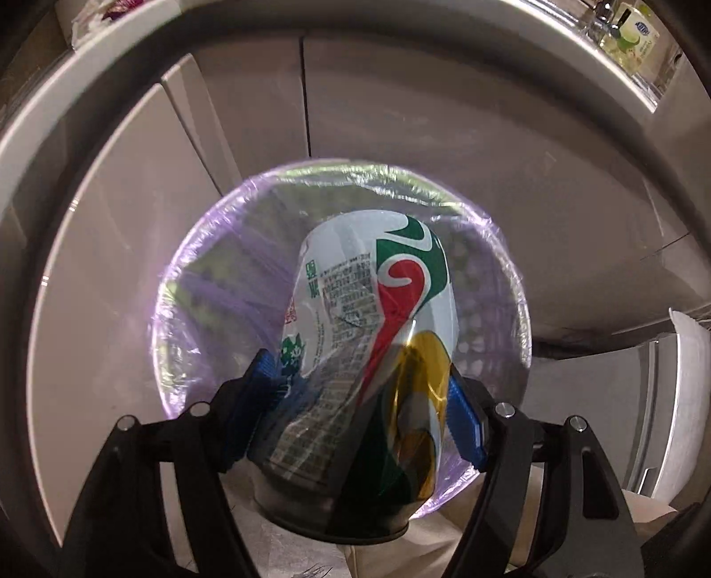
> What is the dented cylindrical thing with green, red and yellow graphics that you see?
It is a crushed drink can.
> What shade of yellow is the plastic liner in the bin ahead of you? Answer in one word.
Purple
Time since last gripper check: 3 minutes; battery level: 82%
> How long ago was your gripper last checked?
3 minutes ago
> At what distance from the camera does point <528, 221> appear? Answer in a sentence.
Along the camera's viewing axis, point <528, 221> is 9.1 inches out.
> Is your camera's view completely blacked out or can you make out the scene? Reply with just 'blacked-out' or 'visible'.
Visible
